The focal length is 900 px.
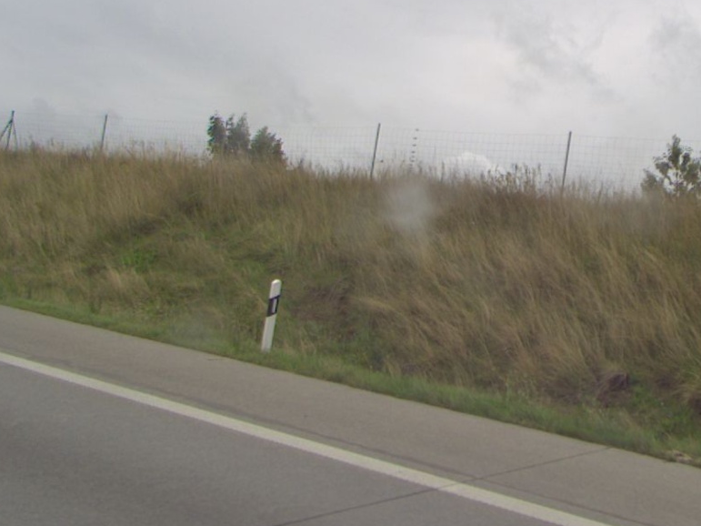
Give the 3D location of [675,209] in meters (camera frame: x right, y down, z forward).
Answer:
(5.96, -0.95, 15.79)

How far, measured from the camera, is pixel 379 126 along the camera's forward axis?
68.5 ft

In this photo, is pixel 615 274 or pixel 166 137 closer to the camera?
pixel 615 274

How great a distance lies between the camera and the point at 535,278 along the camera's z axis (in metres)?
15.1

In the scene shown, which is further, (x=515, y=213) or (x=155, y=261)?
(x=155, y=261)

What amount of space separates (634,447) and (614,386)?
4.16 meters

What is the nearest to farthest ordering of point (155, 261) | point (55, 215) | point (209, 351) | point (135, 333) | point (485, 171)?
point (209, 351)
point (135, 333)
point (485, 171)
point (155, 261)
point (55, 215)

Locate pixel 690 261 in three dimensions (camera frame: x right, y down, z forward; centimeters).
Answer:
(565, -3, 1427)

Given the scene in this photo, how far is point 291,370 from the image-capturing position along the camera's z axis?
11289 mm

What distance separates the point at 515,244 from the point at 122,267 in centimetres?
922

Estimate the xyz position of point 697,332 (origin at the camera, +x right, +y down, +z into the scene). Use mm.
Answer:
(5190, 1007, 12810)

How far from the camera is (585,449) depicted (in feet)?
27.1

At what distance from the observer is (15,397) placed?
777 centimetres

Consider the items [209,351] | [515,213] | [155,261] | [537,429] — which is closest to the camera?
[537,429]

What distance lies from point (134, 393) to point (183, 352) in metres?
3.10

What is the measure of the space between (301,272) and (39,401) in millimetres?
10843

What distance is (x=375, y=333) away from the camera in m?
15.4

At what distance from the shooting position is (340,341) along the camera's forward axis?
51.4ft

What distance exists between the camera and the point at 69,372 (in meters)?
9.28

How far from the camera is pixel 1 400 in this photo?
7615 millimetres

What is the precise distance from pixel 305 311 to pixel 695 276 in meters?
7.23

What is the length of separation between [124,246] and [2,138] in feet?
35.8

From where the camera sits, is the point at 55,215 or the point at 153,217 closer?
the point at 153,217
